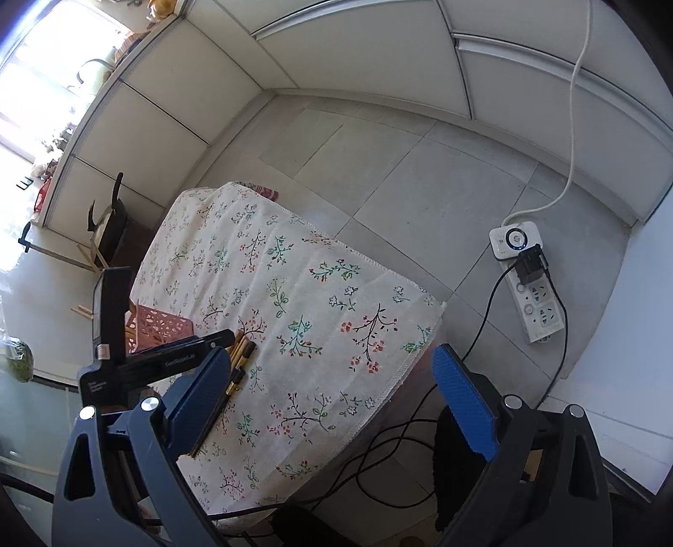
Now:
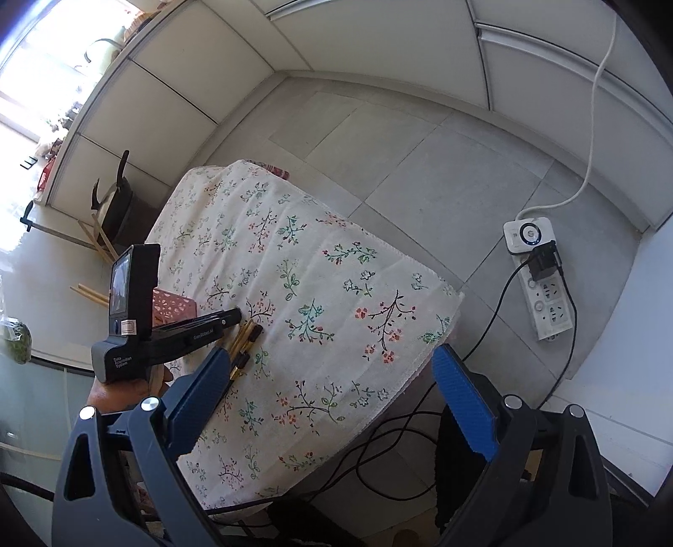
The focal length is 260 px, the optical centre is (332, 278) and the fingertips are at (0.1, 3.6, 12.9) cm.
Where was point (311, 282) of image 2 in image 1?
[299, 299]
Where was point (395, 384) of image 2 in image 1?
[380, 393]
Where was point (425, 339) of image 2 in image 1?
[407, 349]
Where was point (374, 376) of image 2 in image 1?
[361, 386]
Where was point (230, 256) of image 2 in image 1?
[223, 277]
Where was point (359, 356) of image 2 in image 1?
[346, 367]
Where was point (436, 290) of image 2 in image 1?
[417, 301]
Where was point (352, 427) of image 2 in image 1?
[343, 435]
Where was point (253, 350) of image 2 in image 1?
[247, 366]
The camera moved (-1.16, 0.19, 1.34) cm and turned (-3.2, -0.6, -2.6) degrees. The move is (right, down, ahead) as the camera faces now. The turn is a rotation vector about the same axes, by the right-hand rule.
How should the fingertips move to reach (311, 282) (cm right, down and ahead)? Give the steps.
Same point in image 1: (299, 299)
Lens distortion: small
Corrected for the turn = (299, 299) rotated by (3.2, 0.6, 2.6) degrees = (301, 283)
Disparity in x = 301 - 311 = -10 px
Pixels from centre = 301 - 332 = -31 px
Depth = (focal length * move right - pixels from centre * move ahead) / disparity = (260 * (-1.16) - (-31) * 1.34) / (-10) = (-301.6 - (-41.54)) / (-10) = -260.06 / (-10) = 26.0 cm
Right of the camera = (x - centre x) * depth / focal length = (311 - 332) * 26.0 / 260 = -2.1 cm
Down from the camera = (y - centre y) * depth / focal length = (282 - 278) * 26.0 / 260 = 0.4 cm
Offset = (right, down, depth) - fingertips = (-2.1, 0.4, 26.0) - (0.1, 3.6, 12.9) = (-2.2, -3.2, 13.1) cm
If I closed now, would that point be between the fingertips? no
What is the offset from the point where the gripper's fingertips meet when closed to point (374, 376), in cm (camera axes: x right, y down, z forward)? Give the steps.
Same point in image 1: (361, 386)
Lens distortion: too large to triangulate
Depth ≈ 20.0 cm
Right of the camera ≈ 3.5 cm
Down from the camera ≈ 8.1 cm
Offset = (right, down, depth) - fingertips = (3.5, 8.1, 20.0) - (0.1, 3.6, 12.9) = (3.4, 4.5, 7.1) cm
If I closed now, would that point be between the fingertips? no
